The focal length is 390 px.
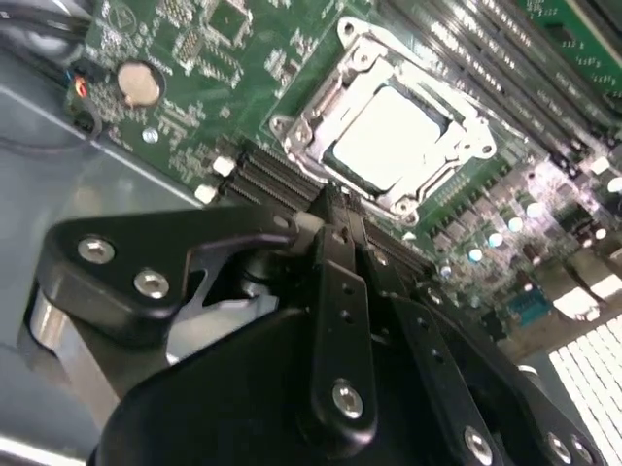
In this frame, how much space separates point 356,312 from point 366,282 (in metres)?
0.026

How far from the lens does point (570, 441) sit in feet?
0.263

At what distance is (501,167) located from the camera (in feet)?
0.675

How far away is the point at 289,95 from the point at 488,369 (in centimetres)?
14.9

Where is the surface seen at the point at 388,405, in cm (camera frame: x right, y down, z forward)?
(1.5, 3.3, 7.3)

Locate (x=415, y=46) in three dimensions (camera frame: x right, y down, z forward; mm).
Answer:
(48, -84, 173)

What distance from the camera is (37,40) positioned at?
0.194 m

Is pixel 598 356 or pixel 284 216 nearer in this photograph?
pixel 284 216

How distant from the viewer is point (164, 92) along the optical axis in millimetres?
192

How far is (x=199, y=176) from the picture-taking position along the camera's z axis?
0.715ft

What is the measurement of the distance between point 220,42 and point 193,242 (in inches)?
5.10

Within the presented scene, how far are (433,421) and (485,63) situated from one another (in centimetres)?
16.5

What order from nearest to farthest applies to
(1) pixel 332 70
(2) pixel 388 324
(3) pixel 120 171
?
(2) pixel 388 324 → (1) pixel 332 70 → (3) pixel 120 171

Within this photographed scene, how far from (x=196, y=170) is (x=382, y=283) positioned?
0.473ft

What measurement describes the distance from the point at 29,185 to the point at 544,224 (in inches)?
10.68

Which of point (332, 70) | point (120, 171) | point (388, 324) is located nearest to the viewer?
point (388, 324)

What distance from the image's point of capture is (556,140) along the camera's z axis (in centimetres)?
19.3

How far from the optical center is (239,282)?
106mm

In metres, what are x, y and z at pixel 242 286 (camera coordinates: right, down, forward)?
(-0.018, 0.015, 0.107)

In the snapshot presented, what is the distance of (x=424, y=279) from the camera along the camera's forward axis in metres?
0.244

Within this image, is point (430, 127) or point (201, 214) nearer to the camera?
point (201, 214)

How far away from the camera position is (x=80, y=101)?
19.5 centimetres
